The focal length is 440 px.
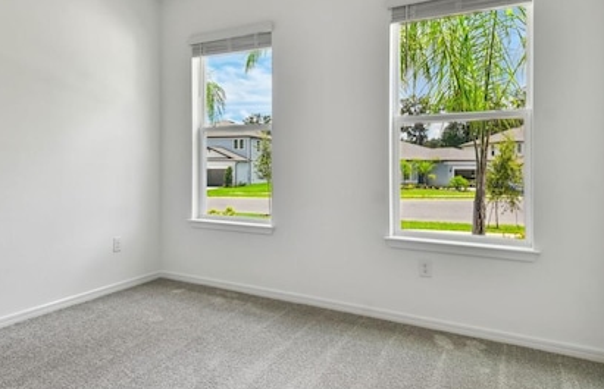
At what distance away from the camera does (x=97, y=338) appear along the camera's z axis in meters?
2.72

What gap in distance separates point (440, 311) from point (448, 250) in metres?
0.42

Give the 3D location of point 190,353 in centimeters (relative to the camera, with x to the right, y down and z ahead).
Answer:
(-65, 91, 255)

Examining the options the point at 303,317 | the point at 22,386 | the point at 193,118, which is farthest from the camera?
the point at 193,118

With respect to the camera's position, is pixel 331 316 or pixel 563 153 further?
pixel 331 316

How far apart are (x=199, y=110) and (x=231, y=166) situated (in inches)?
24.5

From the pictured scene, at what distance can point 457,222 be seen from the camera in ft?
9.84

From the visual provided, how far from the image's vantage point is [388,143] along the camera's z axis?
10.1ft

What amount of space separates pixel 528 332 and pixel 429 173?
3.63 ft

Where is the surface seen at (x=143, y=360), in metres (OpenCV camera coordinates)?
(-0.88, 0.91, 2.44)

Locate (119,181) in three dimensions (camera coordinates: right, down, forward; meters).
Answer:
(-1.57, -0.12, 3.70)

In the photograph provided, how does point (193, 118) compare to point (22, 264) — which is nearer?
point (22, 264)

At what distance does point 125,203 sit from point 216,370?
1.98 meters

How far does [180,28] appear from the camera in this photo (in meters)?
3.90

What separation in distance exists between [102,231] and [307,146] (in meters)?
1.84

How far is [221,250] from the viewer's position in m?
3.82

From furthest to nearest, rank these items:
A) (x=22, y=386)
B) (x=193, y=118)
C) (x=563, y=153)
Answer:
(x=193, y=118), (x=563, y=153), (x=22, y=386)

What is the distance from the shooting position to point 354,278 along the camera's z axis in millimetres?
3259

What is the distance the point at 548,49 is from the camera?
261 centimetres

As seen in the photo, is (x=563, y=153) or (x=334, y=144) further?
(x=334, y=144)

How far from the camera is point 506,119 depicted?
281cm

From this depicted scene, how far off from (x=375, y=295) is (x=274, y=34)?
2125mm

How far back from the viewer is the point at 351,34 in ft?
10.3
